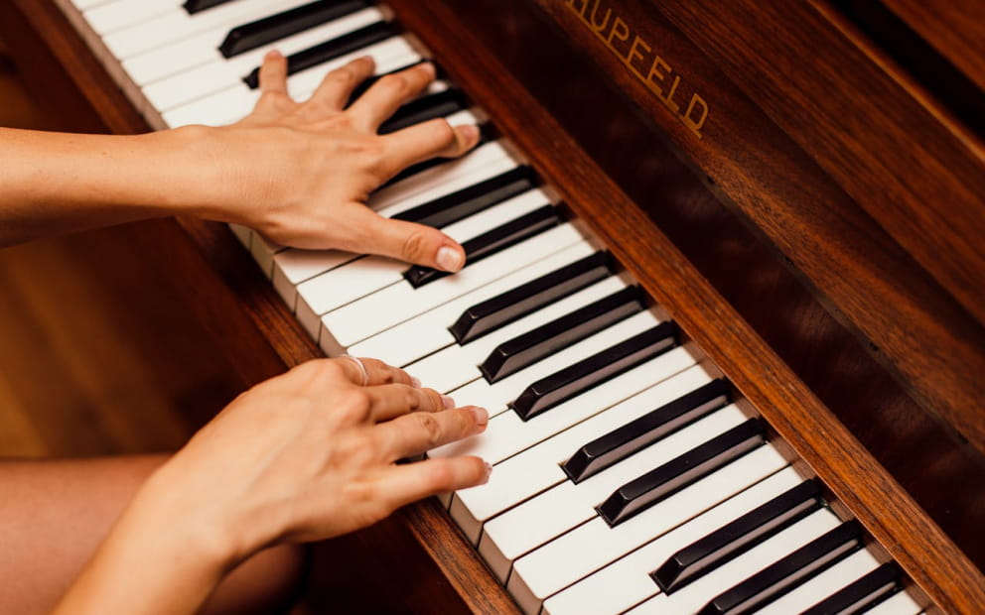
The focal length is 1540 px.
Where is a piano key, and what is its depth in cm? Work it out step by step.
Position in the image: (591, 491)
Opposite edges: (480, 551), (740, 412)
Apparent size = √((740 − 480)² + (551 − 412)²) = 295 px
Actual size ≈ 14.3 cm
Distance from the camera = focal length × actual size ÷ apparent size = 1540 × 14.3 ÷ 295 = 74.7 cm
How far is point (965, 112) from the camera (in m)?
0.68
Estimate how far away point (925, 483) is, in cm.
74.7
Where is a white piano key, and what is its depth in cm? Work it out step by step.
Position in the image: (435, 292)
Opposite edges: (320, 337), (582, 232)
Apparent size = √((582 − 320)² + (337 − 232)²) = 282 px
Actual size ≈ 14.7 cm
Distance from the camera = focal length × actual size ÷ apparent size = 1540 × 14.7 ÷ 282 = 80.3 cm
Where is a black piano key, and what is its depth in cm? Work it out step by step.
Position in the image: (644, 430)
Opposite edges: (565, 473), (728, 386)
Apparent size = √((728 − 565)² + (473 − 386)²) = 185 px
Actual size ≈ 9.2 cm
Distance from the camera = focal length × actual size ÷ apparent size = 1540 × 9.2 ÷ 185 = 76.6 cm
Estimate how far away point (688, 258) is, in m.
0.82
